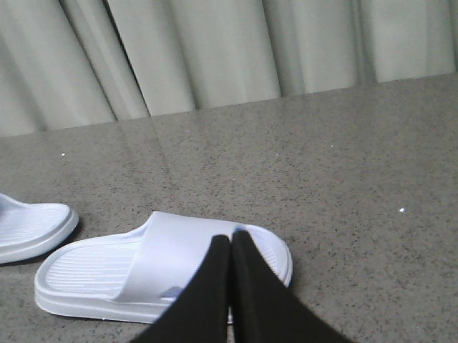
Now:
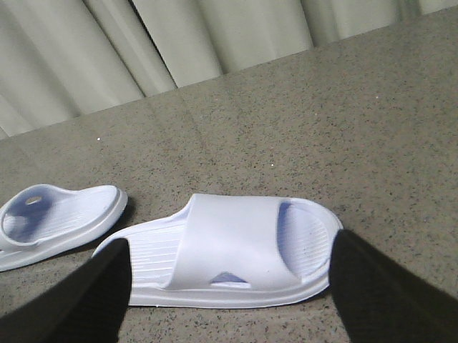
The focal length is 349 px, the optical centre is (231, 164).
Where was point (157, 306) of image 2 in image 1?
[103, 320]
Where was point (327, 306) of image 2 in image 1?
hidden
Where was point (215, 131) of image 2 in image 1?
[181, 159]
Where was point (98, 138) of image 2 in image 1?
[62, 154]
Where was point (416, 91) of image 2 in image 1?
[365, 145]
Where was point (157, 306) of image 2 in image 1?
[103, 319]
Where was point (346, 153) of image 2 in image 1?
[300, 191]
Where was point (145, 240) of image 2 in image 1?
[99, 254]
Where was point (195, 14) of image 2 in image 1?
[176, 51]
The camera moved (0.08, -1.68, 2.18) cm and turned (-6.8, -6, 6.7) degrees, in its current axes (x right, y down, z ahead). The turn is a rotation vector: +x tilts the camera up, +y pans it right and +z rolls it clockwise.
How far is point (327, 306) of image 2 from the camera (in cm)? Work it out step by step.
Match in image 1: hidden, so can't triangulate
Depth ≈ 25.7 cm
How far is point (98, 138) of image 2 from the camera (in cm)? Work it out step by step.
Match in image 1: (62, 154)
Lens distortion: small
With the camera's turn undone = (62, 154) rotated by (6.8, 6, -6.7) degrees = (102, 131)
Shift in y = 131 - 138 = -7 px, too small to triangulate
Depth ≈ 64.0 cm
